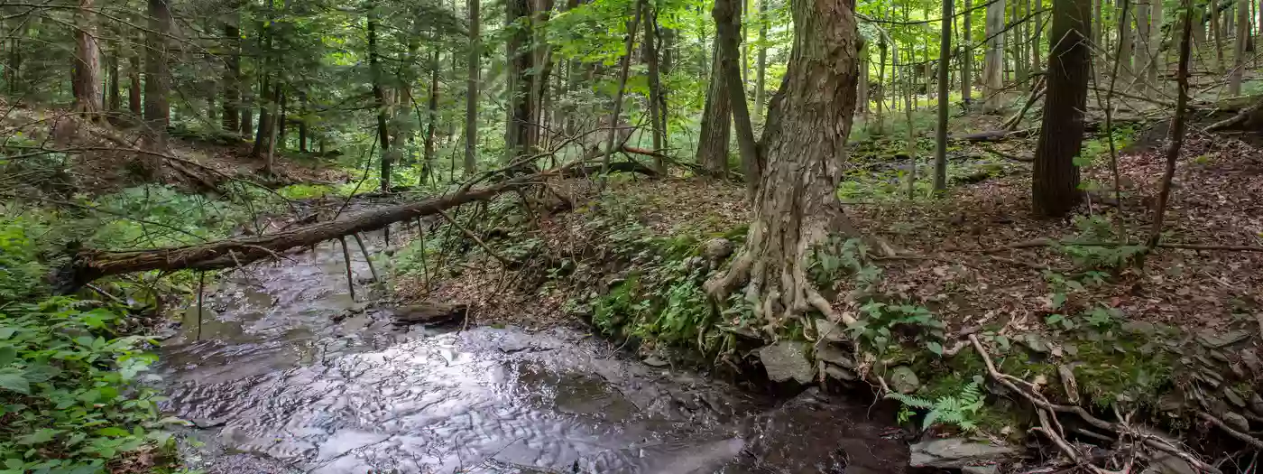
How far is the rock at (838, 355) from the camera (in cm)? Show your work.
Edge pixels: (816, 352), (854, 364)
True span ≈ 35.8 cm
Span in pixels = √((854 - 816)² + (364 - 352)²) = 40 px
Focal length ≈ 630 px
Depth = focal length · true span / span in pixels = 630 · 35.8 / 40 = 563.9 cm
